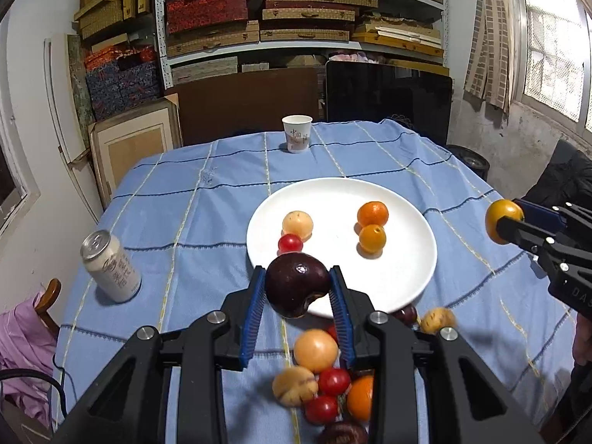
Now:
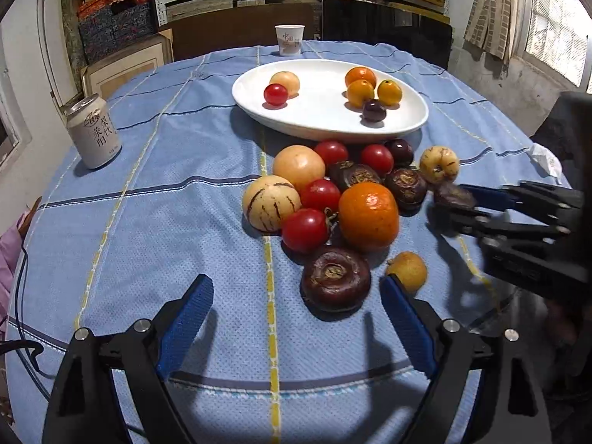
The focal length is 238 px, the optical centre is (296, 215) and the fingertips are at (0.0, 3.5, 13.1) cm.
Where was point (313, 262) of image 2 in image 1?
[327, 434]
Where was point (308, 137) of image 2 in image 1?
[323, 316]
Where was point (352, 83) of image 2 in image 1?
[365, 228]
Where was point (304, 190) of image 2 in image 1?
[321, 378]
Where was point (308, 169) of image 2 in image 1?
[324, 357]
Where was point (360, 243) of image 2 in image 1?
[360, 420]
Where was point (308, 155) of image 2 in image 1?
[324, 341]
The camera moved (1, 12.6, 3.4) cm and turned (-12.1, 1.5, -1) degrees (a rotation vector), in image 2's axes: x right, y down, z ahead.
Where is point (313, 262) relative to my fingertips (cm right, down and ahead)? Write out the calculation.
In image 1: (327, 434)
Lens distortion: too large to triangulate
Estimated depth ≈ 13.7 cm
Right of the camera = (x − centre x) × depth ÷ focal length = (313 − 296) × 13.7 ÷ 238 = 1.0 cm
Down from the camera = (y − centre y) × depth ÷ focal length = (262 − 215) × 13.7 ÷ 238 = 2.7 cm
Offset = (right, down, depth) − fingertips = (1.0, 2.7, 13.7) − (0.0, 3.5, 13.1) = (1.0, -0.8, 0.6) cm
Between the fingers? maybe
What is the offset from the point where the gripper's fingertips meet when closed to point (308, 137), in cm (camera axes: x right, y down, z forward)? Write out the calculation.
In image 1: (323, 316)
Lens distortion: too large to triangulate
Estimated depth ≈ 21.6 cm
Right of the camera ≈ 1.1 cm
Down from the camera ≈ -7.3 cm
Offset = (right, down, depth) − fingertips = (1.1, -7.3, 21.6) − (0.0, 3.5, 13.1) = (1.1, -10.8, 8.5) cm
Between the fingers? no
